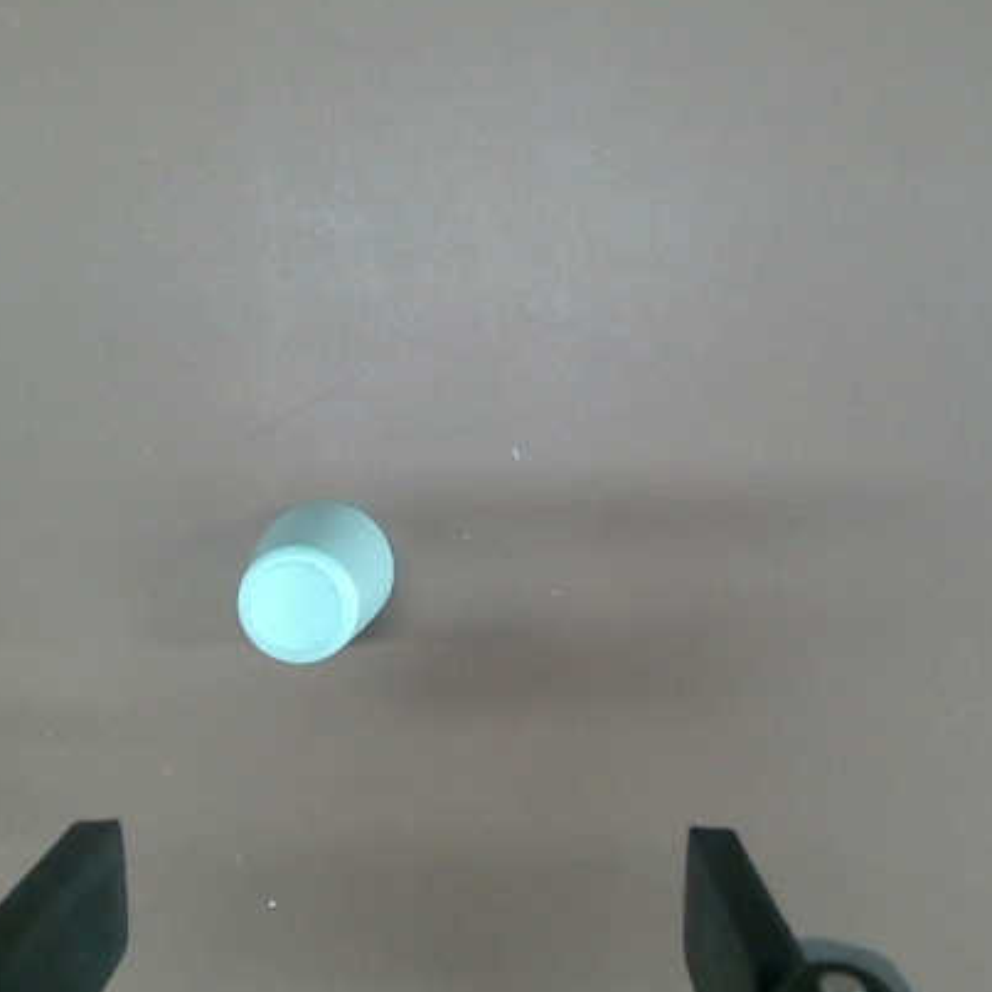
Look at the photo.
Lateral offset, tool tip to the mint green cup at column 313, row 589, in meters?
Left by 0.062 m.
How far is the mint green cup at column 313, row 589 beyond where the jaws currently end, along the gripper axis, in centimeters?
27.2 cm.
